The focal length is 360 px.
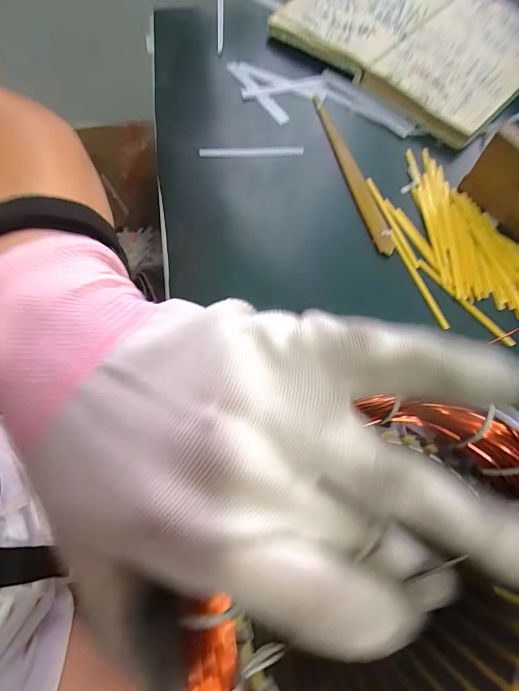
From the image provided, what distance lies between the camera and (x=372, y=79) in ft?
1.336

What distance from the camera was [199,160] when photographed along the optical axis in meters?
0.389

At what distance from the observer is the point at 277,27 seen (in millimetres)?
427

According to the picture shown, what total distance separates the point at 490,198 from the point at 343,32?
0.274 metres

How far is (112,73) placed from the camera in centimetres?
62.1

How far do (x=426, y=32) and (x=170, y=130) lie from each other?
329 millimetres

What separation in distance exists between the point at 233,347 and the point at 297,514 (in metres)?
0.047

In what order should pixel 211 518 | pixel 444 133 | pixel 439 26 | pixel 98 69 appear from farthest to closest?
pixel 98 69 → pixel 439 26 → pixel 444 133 → pixel 211 518

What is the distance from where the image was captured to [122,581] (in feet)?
0.333

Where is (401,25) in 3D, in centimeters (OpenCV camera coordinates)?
(16.6, -37.5, 42.2)

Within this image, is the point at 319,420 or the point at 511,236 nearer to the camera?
the point at 319,420

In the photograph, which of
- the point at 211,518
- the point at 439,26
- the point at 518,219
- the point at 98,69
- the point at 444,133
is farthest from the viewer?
the point at 98,69

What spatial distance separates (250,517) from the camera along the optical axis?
0.086m

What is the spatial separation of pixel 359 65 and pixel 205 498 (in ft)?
1.645

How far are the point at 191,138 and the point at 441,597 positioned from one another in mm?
421

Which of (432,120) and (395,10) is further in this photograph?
(395,10)

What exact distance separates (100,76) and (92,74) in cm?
1.4

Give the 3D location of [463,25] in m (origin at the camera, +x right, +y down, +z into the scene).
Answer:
(0.240, -0.375, 0.422)

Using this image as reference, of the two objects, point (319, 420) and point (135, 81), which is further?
point (135, 81)

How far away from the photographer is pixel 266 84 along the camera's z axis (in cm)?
41.7

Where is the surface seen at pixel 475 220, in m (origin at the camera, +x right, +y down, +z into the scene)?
(0.210, -0.120, 0.346)

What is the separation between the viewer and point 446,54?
409 mm

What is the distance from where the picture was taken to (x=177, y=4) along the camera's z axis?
1.552ft
